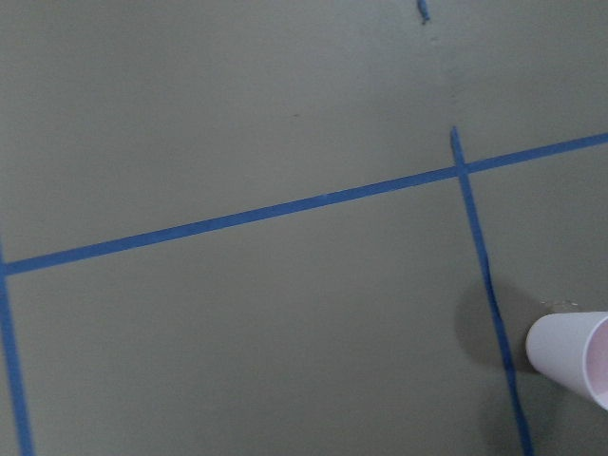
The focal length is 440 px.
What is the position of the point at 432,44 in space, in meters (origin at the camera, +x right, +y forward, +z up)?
(0.123, 0.425, 0.180)

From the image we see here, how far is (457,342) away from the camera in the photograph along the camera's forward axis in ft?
1.318

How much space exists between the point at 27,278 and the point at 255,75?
9.98 inches

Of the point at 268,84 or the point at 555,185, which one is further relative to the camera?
the point at 555,185

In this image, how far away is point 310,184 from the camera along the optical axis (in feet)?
1.291

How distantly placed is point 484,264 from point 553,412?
0.152 metres

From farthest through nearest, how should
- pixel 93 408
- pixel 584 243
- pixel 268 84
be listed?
pixel 584 243
pixel 268 84
pixel 93 408

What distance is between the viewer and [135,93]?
376mm

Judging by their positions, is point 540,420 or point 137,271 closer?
point 137,271

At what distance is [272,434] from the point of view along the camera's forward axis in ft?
1.211

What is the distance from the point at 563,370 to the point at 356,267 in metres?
0.184

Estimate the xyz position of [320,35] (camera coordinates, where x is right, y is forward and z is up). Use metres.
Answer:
(0.015, 0.408, 0.180)

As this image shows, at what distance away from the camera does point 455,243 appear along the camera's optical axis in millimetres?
410

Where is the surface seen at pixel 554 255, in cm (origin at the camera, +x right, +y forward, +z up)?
(24.1, 42.5, -2.4)

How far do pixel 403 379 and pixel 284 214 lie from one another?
18.0 cm

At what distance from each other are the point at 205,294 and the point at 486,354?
0.852 feet

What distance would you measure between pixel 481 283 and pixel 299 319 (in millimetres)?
173

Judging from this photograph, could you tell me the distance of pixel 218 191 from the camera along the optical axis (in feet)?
1.247

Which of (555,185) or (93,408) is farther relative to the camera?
(555,185)

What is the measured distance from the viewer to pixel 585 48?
0.452 m

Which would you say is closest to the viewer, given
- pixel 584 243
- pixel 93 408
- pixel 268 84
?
pixel 93 408

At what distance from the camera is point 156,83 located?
38.0 centimetres

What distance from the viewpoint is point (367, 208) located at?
0.400 m
